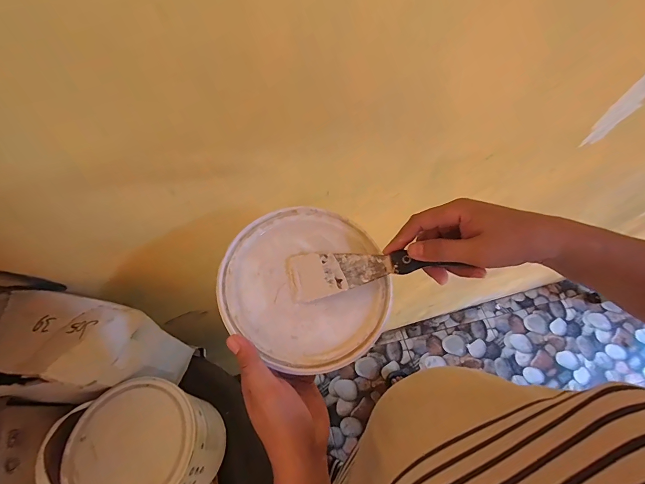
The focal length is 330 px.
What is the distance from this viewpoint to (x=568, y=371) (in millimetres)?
1375

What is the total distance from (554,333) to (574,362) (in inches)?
5.81

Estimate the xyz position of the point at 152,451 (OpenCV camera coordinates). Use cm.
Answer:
(-25.1, 30.9, 48.2)

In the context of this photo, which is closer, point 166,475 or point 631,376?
point 166,475

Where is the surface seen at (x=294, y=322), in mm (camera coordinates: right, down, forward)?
(-28, 82, 332)

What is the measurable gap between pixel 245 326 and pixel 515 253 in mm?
261

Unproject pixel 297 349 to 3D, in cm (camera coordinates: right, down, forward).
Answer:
(-2.4, 10.4, 31.7)

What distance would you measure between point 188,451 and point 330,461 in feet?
3.053

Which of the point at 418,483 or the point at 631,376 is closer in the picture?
the point at 418,483

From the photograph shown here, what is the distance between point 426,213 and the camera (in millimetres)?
323

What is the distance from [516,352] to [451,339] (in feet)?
0.907

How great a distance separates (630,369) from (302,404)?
1.773m

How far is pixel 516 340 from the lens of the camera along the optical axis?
56.95 inches

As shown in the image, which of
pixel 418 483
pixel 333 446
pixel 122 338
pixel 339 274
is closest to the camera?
pixel 418 483

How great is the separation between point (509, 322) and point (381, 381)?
0.668 meters

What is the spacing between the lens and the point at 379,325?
0.332 meters

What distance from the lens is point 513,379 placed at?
1373mm

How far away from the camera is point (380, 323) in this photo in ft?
1.093

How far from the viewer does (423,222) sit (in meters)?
0.325

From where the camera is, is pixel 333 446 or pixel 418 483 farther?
pixel 333 446

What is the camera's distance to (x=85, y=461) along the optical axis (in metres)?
0.463

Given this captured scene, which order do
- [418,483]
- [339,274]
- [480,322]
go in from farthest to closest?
[480,322]
[339,274]
[418,483]

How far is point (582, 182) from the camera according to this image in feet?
4.445
